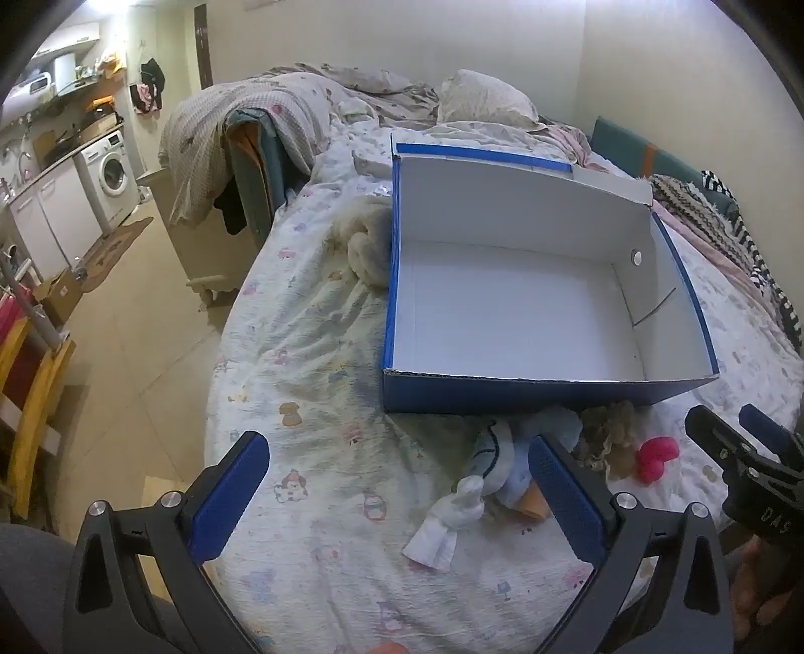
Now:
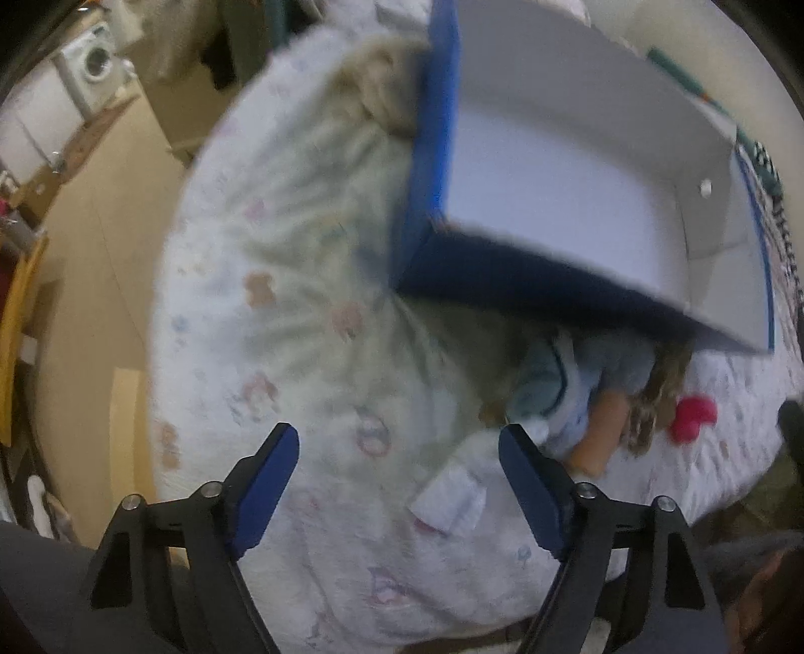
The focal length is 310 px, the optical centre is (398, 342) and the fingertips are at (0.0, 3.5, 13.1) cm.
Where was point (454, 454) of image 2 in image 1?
[430, 512]
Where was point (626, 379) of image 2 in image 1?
[561, 442]
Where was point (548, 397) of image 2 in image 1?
[486, 465]
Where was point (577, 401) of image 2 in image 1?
[512, 464]
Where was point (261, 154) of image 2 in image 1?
[280, 312]
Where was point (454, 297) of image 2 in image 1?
[422, 411]
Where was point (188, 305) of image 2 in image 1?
[238, 423]
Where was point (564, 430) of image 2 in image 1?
[506, 486]
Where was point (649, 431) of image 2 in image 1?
[604, 479]
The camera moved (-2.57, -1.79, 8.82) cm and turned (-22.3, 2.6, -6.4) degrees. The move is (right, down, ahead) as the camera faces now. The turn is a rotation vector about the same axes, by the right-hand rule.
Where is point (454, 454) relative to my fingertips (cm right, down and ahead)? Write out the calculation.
Same point in image 1: (430, 512)
Lens distortion: too large to triangulate
Depth by eye ≈ 15.7 cm
Right of the camera ≈ 3.0 cm
Down from the camera ≈ 6.0 cm
From the fingertips = (right, down, depth) - fingertips = (3.0, 6.0, 15.7) - (0.0, 3.5, 13.1) = (3.0, 2.5, 2.6) cm
Between the fingers? no
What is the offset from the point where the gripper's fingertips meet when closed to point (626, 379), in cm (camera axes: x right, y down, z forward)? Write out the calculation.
Same point in image 1: (561, 442)
Lens distortion: too large to triangulate
Depth by eye ≈ 15.1 cm
Right of the camera ≈ 13.9 cm
Down from the camera ≈ 2.3 cm
From the fingertips = (right, down, depth) - fingertips = (13.9, 2.3, 15.1) - (0.0, 3.5, 13.1) = (13.9, -1.2, 2.0) cm
Between the fingers? no
